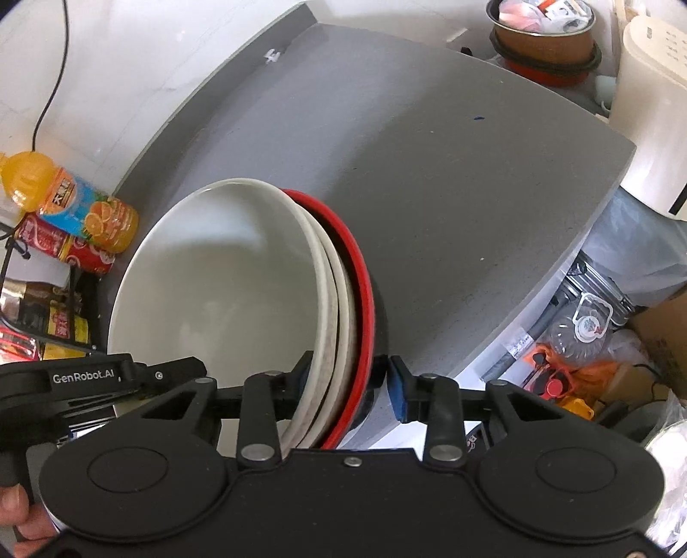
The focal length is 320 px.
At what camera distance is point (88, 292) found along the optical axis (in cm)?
42.2

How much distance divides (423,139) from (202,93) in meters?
0.387

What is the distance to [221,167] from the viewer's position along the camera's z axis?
1.208 ft

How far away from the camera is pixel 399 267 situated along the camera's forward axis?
232 millimetres

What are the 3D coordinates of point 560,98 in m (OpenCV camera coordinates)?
(0.197, -0.176, 0.216)

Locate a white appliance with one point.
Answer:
[644, 107]

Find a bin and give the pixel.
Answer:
(545, 38)

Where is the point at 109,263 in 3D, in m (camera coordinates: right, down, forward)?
(-0.417, -0.037, 0.430)

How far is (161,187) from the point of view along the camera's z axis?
428mm

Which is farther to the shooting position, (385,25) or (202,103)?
(385,25)

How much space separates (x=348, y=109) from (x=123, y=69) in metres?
0.368

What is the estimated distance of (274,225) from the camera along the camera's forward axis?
6.17 inches

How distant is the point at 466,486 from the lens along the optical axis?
4.6cm

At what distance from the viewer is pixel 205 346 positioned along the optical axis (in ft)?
0.617

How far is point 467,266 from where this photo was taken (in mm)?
212

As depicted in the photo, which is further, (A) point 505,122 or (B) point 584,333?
(B) point 584,333

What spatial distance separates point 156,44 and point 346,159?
38.5cm

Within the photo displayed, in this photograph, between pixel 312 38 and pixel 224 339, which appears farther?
pixel 312 38

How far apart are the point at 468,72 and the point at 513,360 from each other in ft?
2.501
